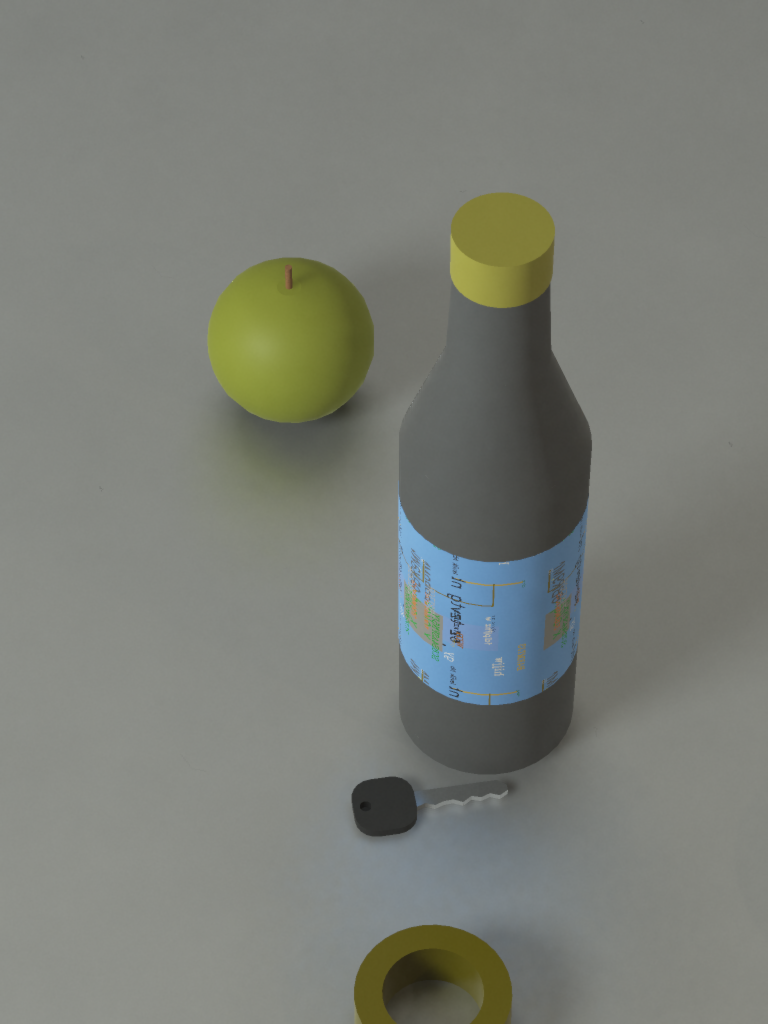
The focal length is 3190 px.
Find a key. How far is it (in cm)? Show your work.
Location: (405, 802)
Edge pixels: (353, 811), (507, 789)
Size in the image = sqrt((507 - 353)**2 + (811 - 789)**2) = 156 px
Real size ~ 5.2 cm
Distance = focal length * real size / size in the image = 3190 * 5.2 / 156 = 106.3 cm
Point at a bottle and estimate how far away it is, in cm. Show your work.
Location: (492, 508)
Edge pixels: (399, 481), (588, 485)
Size in the image = sqrt((588 - 399)**2 + (485 - 481)**2) = 189 px
Real size ~ 5.9 cm
Distance = focal length * real size / size in the image = 3190 * 5.9 / 189 = 99.6 cm
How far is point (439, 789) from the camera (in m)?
1.069
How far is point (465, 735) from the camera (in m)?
1.060
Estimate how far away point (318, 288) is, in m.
1.144
